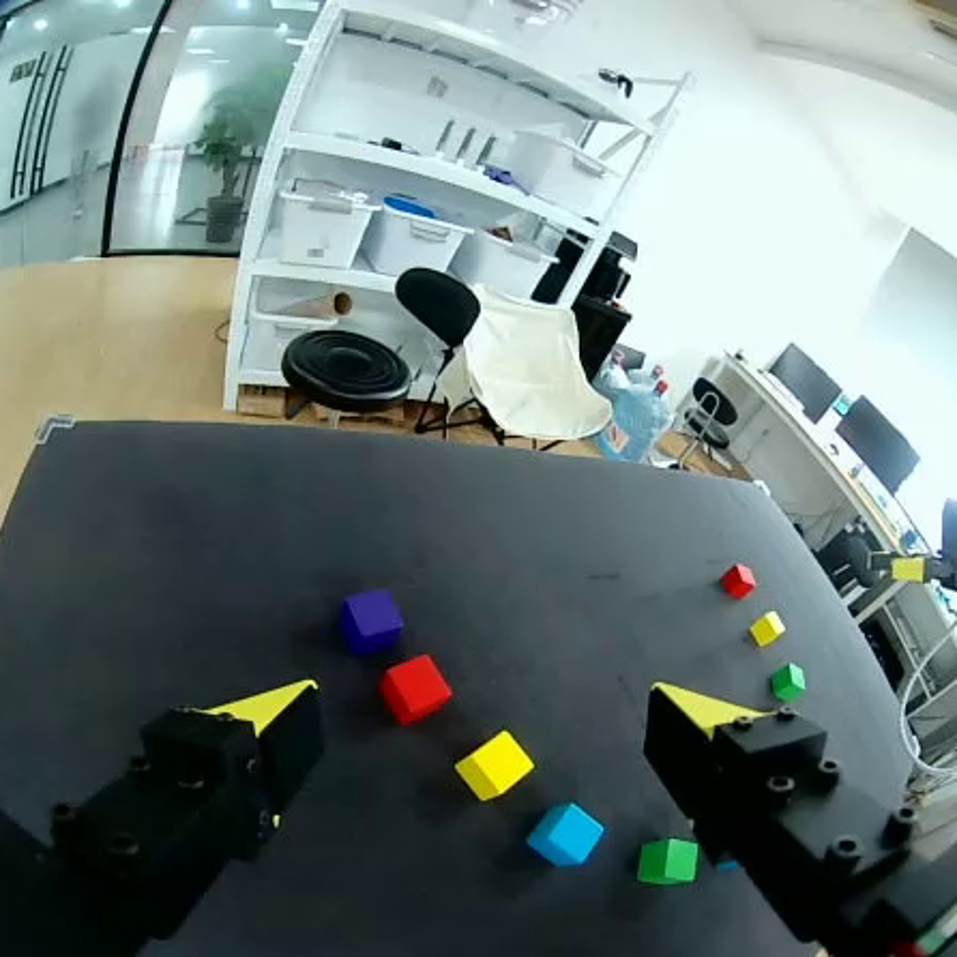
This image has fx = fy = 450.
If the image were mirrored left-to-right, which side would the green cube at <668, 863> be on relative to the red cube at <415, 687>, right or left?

left

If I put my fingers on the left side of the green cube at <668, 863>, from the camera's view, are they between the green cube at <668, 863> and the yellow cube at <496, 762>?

yes

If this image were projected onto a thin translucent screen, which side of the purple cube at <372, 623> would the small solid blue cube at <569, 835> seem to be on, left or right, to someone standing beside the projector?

right

